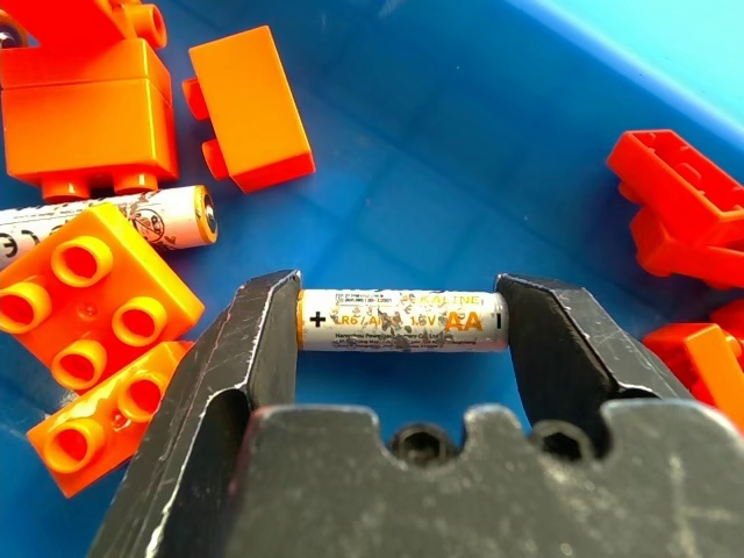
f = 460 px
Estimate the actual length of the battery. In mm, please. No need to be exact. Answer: 48 millimeters
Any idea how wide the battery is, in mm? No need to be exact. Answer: 14 millimeters
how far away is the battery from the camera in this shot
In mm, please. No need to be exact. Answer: 104 millimeters
